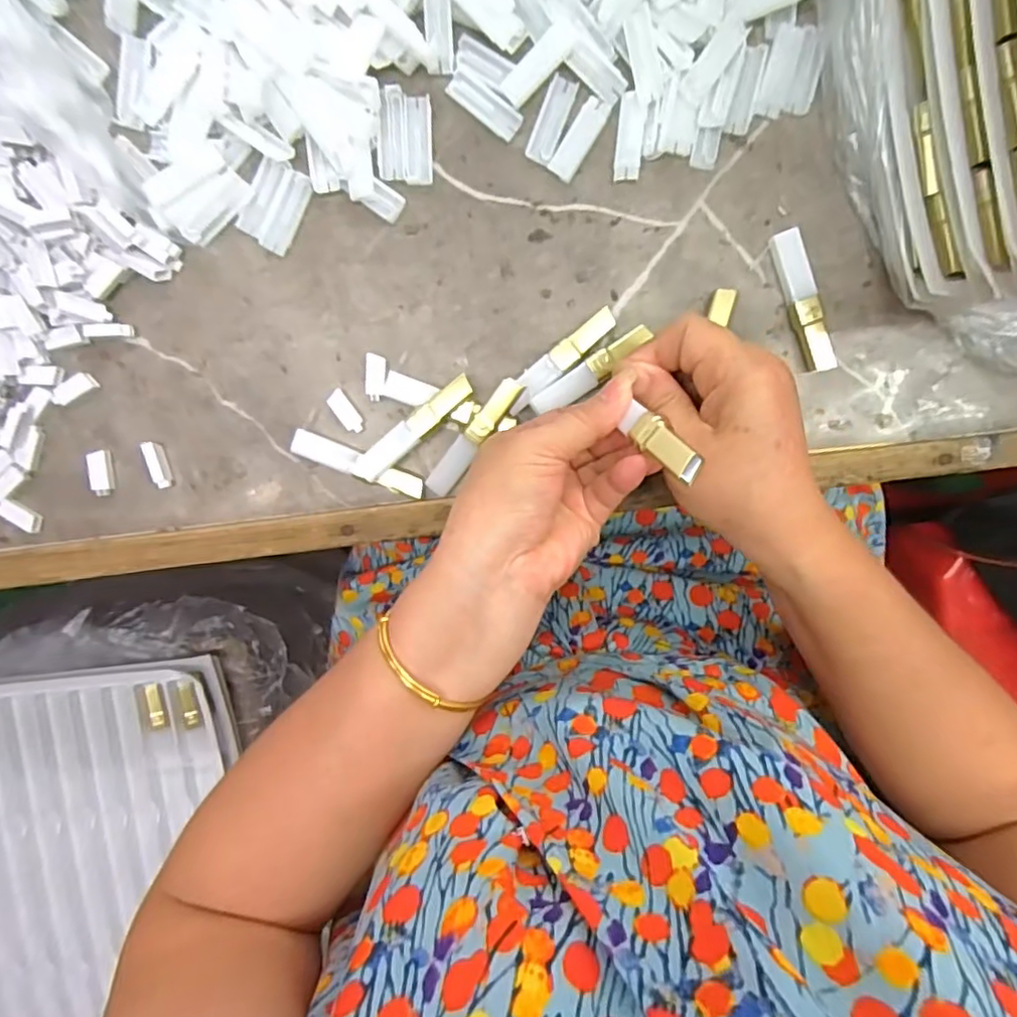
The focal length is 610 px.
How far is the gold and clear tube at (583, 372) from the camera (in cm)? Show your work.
Edge pixels: (536, 415), (650, 330)
Actual size ≈ 7.7 cm
Size in the image = √((650 − 536)² + (415 − 330)²) = 142 px
Distance from the camera = focal length × actual size / size in the image = 610 × 7.7 / 142 = 33.1 cm
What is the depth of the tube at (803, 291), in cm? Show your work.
Edge pixels: (781, 231), (824, 372)
Actual size ≈ 7.9 cm
Size in the image = √((824 − 781)² + (372 − 231)²) = 147 px
Distance from the camera = focal length × actual size / size in the image = 610 × 7.9 / 147 = 32.8 cm
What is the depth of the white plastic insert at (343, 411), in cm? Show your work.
Edge pixels: (331, 392), (361, 432)
Actual size ≈ 2.8 cm
Size in the image = √((361 − 331)² + (432 − 392)²) = 50 px
Distance from the camera = focal length × actual size / size in the image = 610 × 2.8 / 50 = 34.2 cm
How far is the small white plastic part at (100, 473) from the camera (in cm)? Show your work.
Edge pixels: (98, 449), (103, 497)
Actual size ≈ 2.7 cm
Size in the image = √((103 − 98)² + (497 − 449)²) = 48 px
Distance from the camera = focal length × actual size / size in the image = 610 × 2.7 / 48 = 34.3 cm
